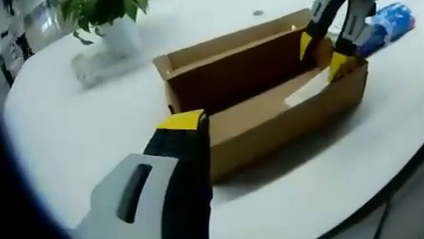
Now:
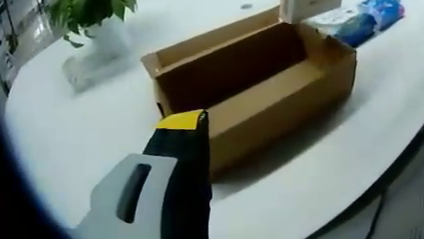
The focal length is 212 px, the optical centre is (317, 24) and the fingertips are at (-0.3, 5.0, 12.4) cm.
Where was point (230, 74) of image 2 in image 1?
[242, 79]
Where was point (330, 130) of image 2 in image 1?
[339, 138]
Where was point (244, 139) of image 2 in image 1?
[253, 144]
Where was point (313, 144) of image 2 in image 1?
[321, 151]
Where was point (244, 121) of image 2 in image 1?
[256, 127]
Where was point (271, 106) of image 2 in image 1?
[282, 113]
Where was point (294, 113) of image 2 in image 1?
[305, 120]
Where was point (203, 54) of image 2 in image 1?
[215, 59]
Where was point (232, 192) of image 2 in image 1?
[238, 195]
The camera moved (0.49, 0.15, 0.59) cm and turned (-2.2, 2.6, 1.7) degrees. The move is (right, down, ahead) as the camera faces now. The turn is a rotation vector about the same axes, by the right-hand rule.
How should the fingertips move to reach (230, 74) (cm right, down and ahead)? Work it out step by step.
Same point in image 1: (242, 79)
Lens distortion: small
Without the rotation = (242, 79) rotated by (2.2, -2.6, -1.7) degrees = (233, 74)
Disparity in x = 233 − 230 = 3 px, too small to triangulate
Estimated depth ≈ 34.4 cm
Right of the camera ≈ -15.3 cm
Down from the camera ≈ 8.7 cm
From the fingertips = (right, down, depth) − fingertips = (-15.3, 8.7, 34.4) − (-0.3, 5.0, 12.4) = (-15.0, 3.7, 22.0) cm
Is that point where the fingertips would close? no
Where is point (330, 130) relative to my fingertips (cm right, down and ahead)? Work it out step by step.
Same point in image 1: (339, 138)
Lens distortion: too large to triangulate
Estimated depth ≈ 29.1 cm
Right of the camera ≈ 2.0 cm
Down from the camera ≈ 15.9 cm
From the fingertips = (right, down, depth) − fingertips = (2.0, 15.9, 29.1) − (-0.3, 5.0, 12.4) = (2.3, 10.9, 16.7) cm
Is that point where the fingertips would close? no
